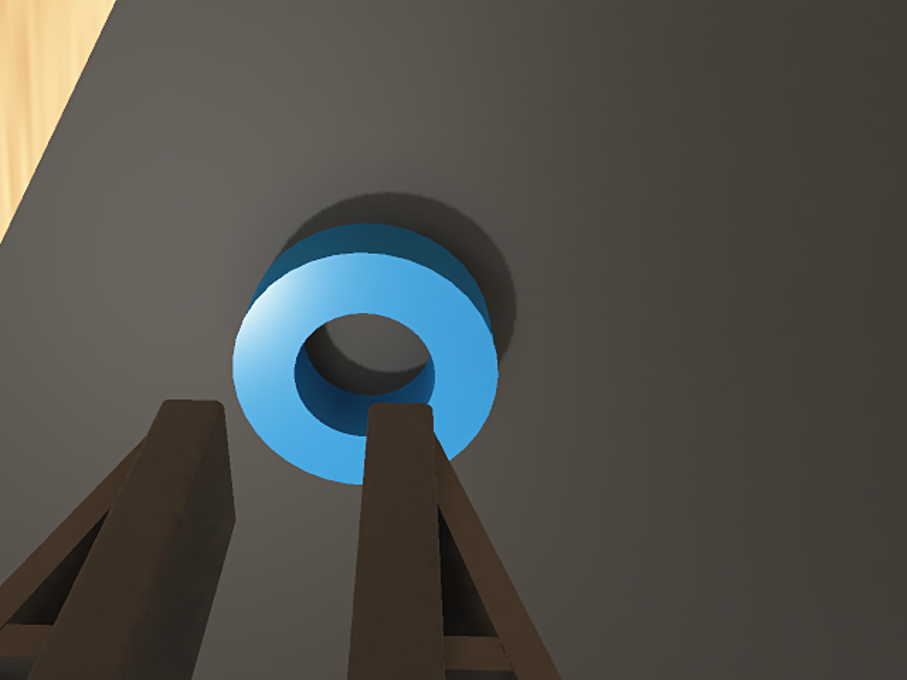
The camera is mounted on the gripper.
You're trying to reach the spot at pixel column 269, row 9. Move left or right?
Left
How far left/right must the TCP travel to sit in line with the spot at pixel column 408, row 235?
1.1 cm right
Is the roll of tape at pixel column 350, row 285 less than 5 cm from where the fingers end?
No
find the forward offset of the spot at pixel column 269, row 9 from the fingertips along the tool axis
~11.9 cm
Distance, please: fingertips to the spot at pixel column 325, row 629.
~18.7 cm
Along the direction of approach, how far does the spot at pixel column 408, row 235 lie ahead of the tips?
~11.4 cm
